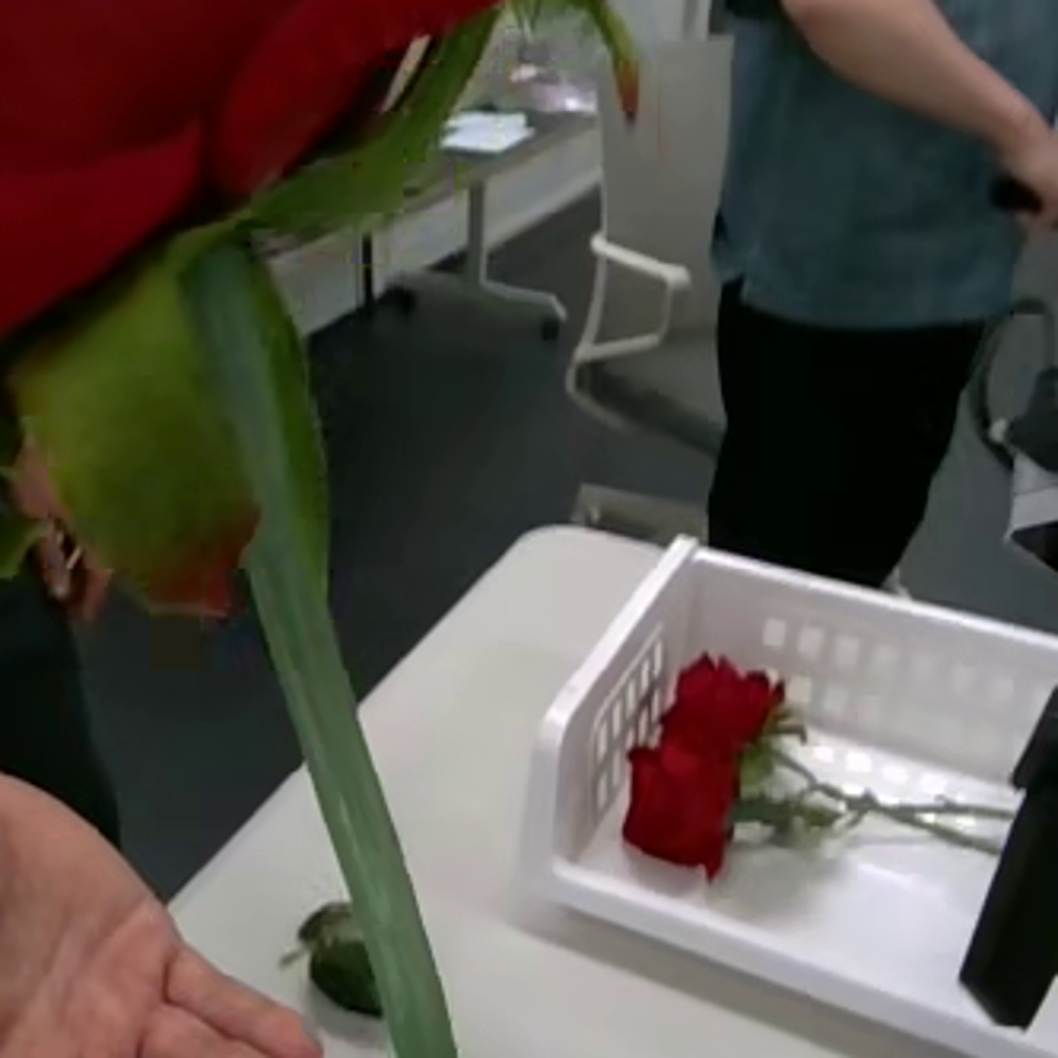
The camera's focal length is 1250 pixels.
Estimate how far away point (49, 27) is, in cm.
9.3
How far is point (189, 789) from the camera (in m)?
1.937
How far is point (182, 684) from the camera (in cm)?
215.0
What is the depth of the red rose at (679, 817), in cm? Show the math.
Physical size ≈ 7.0 cm
Endpoints: (673, 864), (688, 747)
Size in the image = √((688 - 673)² + (864 - 747)²) = 118 px
Depth = focal length · physical size / size in the image = 1250 · 7.0 / 118 = 74.2 cm
